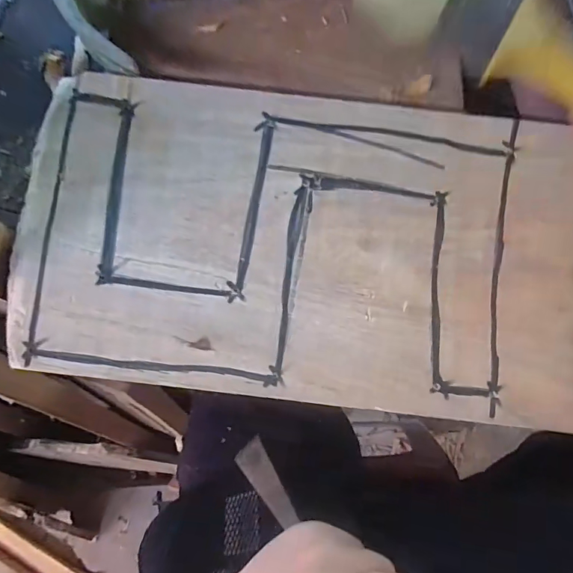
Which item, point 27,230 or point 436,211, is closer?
point 436,211

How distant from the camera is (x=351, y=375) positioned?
22.9 centimetres

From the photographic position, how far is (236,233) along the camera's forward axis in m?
0.26

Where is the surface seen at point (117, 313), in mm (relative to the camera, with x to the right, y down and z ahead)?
(-92, 16, 253)

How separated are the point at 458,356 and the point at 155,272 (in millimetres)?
174

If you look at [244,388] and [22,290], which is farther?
[22,290]

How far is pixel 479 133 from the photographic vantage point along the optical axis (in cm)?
25.4

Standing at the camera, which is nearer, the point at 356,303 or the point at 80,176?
the point at 356,303

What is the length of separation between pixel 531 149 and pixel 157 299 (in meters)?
0.23

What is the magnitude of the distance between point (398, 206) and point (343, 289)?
58 millimetres

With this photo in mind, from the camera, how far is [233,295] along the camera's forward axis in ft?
0.81

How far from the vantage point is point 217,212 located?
26.0 cm

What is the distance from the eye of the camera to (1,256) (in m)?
0.27

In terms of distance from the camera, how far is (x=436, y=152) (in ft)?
0.83

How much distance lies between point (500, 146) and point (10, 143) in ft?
1.04

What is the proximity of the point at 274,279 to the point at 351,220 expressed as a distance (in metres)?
0.06

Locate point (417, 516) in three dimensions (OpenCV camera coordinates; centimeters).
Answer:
(15.9, 28.1, 48.7)

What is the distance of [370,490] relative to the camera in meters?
0.52

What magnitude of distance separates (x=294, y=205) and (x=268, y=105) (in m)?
0.06

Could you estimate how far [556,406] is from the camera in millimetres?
212

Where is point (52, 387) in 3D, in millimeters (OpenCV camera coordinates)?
(-280, 125, 556)
